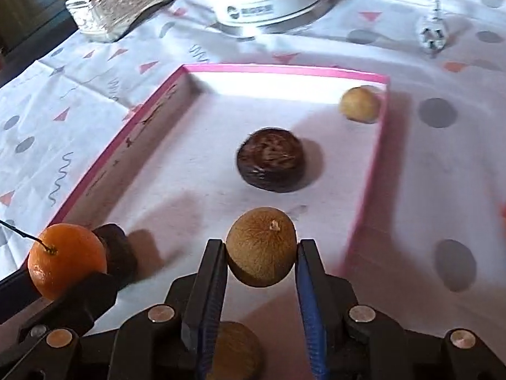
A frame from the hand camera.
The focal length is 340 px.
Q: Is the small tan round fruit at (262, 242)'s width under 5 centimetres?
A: Yep.
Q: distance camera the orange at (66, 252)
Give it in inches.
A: Around 5.0 inches.
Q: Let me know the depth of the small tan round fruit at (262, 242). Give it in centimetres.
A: I'd say 11.0 centimetres.
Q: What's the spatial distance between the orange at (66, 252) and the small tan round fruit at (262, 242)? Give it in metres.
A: The distance is about 0.089 metres.
